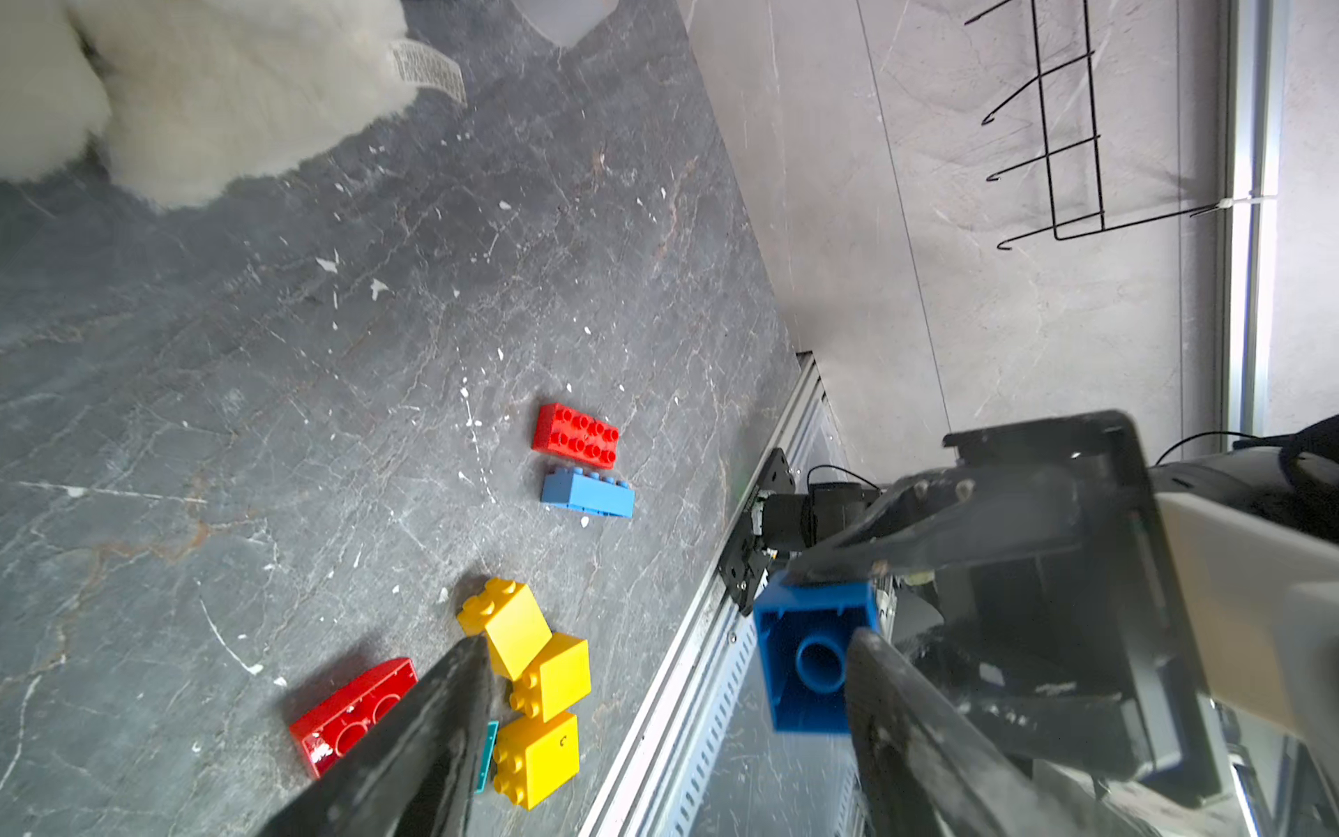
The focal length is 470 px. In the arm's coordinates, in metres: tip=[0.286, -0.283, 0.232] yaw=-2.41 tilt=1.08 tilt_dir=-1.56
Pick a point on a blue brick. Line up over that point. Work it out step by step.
Blue brick: pixel (806, 620)
Spot straight below the gripper: (321, 587)
Offset right in the picture ≈ 0.057 m
Offset up in the picture ≈ 0.001 m
Picture right, in the arm's axes = (cos(yaw), sin(yaw)) = (cos(-2.41), sin(-2.41)) = (-0.744, -0.668)
Picture up, in the arm's axes = (-sin(yaw), cos(yaw)) = (0.668, -0.744)
Move = offset right · picture right + offset up · picture up = 0.057 · (-0.744, -0.668) + 0.001 · (0.668, -0.744) = (-0.042, -0.039) m
Goal = tip + move = (0.286, -0.283) + (-0.042, -0.039) = (0.244, -0.322) m
Distance to move = √((-0.042)² + (-0.039)²) = 0.057 m
Lined up before the move (within 0.02 m)? 0.057 ≥ 0.02, so no
